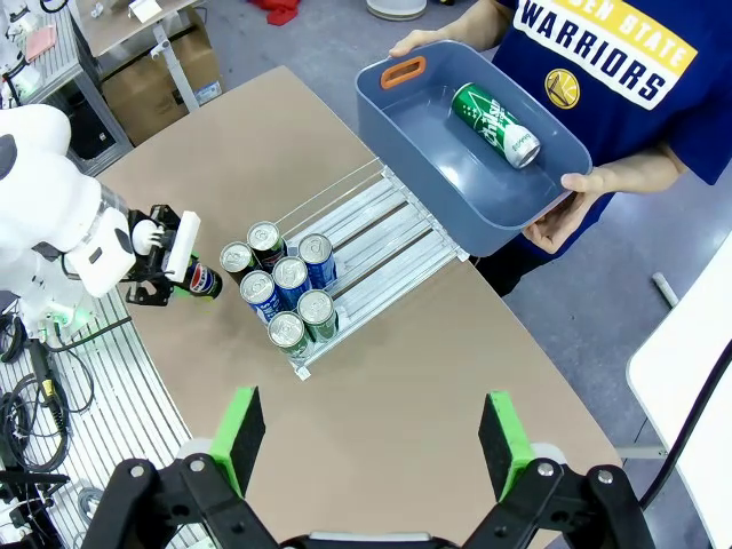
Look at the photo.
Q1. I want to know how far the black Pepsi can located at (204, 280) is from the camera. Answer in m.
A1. roughly 0.59 m

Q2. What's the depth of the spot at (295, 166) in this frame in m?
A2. roughly 0.83 m

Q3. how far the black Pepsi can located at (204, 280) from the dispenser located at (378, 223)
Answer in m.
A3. roughly 0.35 m

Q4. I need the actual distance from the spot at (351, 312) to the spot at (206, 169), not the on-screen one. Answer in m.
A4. roughly 0.46 m

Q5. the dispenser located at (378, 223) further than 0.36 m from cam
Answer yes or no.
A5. yes

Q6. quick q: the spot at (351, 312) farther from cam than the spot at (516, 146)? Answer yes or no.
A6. yes

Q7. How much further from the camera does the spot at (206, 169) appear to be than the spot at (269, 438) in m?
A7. roughly 0.18 m

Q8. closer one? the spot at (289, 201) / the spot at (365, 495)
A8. the spot at (365, 495)

